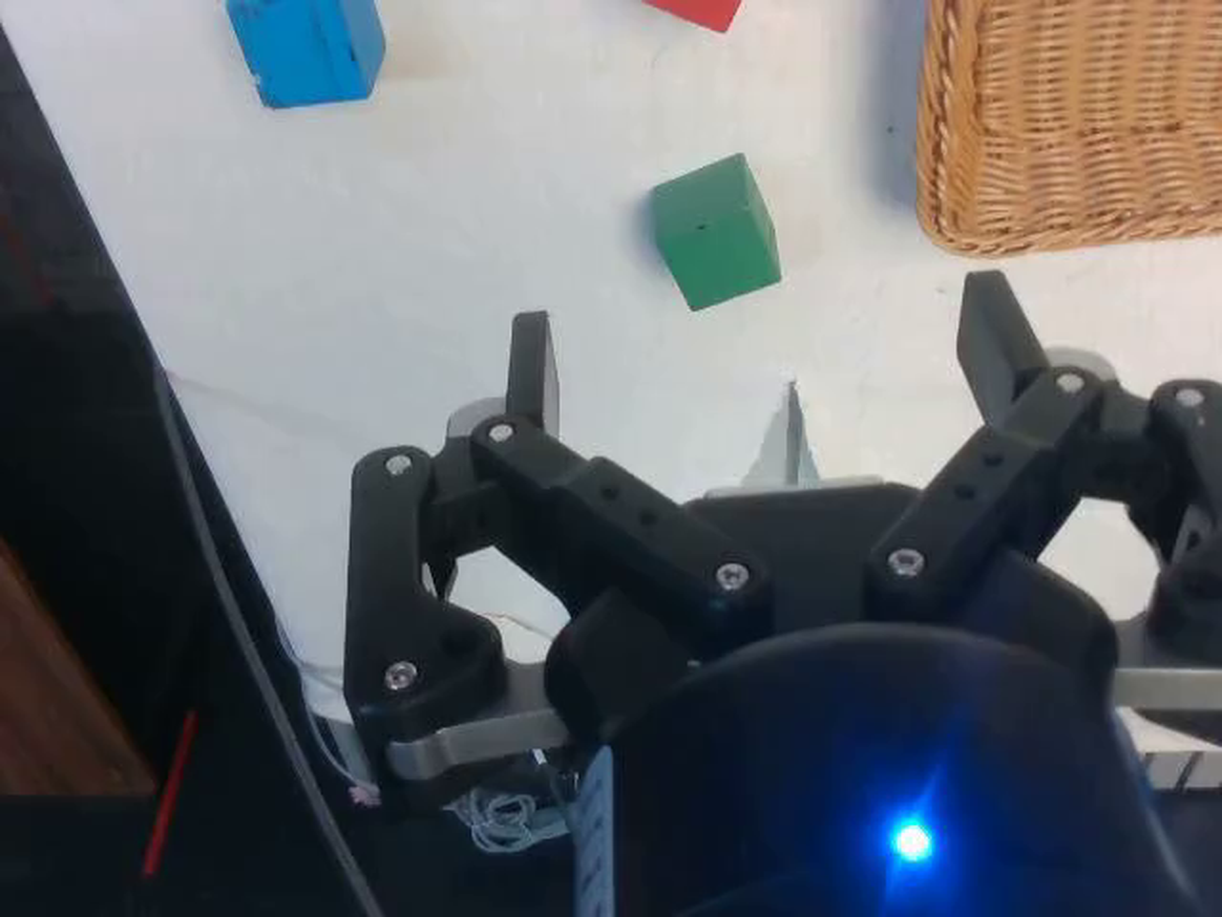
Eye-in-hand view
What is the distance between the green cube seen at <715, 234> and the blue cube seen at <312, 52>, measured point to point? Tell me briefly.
Approximately 20.0 cm.

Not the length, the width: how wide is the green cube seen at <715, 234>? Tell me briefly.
Close to 5.5 cm.

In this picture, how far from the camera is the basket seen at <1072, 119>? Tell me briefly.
Depth: 55.8 cm.

